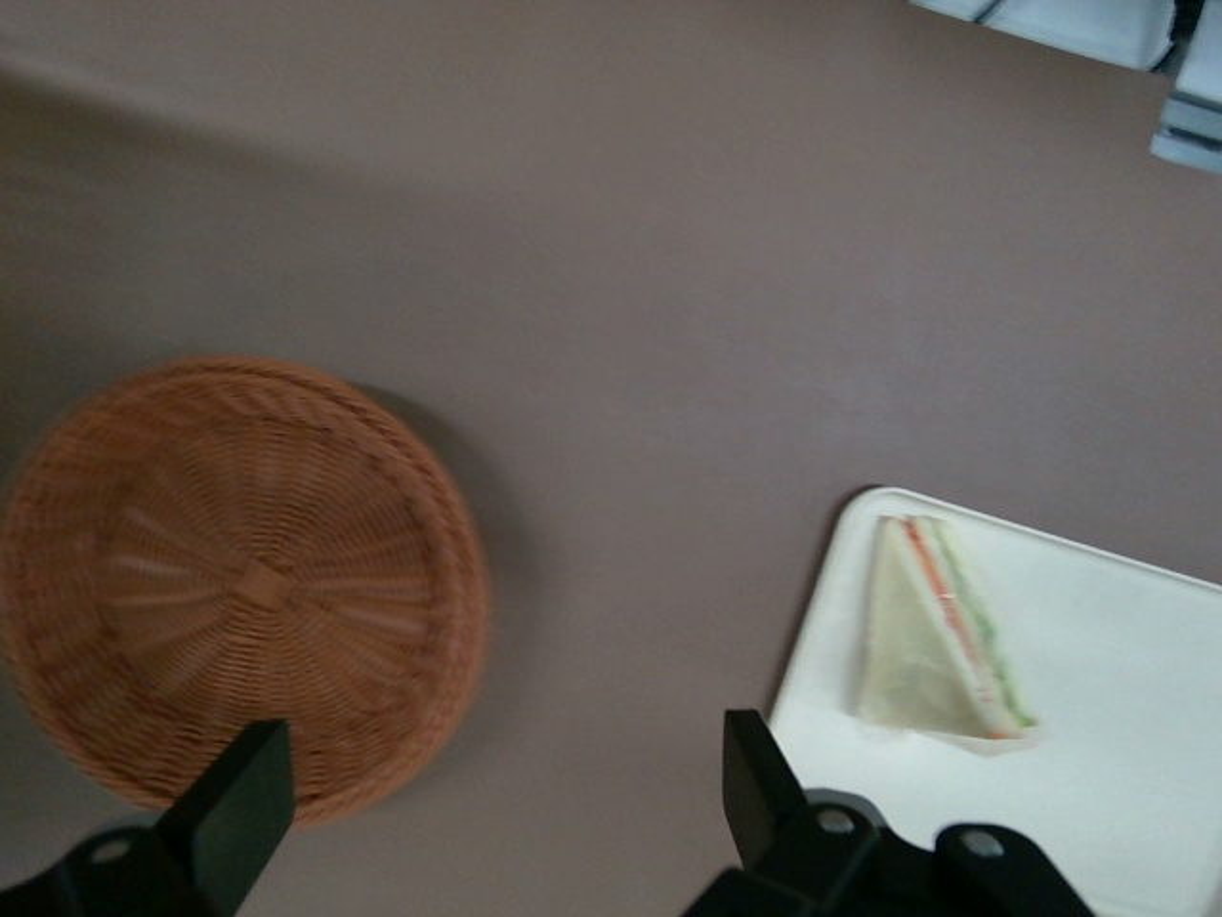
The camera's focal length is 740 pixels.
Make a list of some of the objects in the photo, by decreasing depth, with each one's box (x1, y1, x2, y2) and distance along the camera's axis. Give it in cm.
white tray: [769, 489, 1222, 917]; 52.8 cm
brown wicker basket: [0, 357, 489, 823]; 47.7 cm

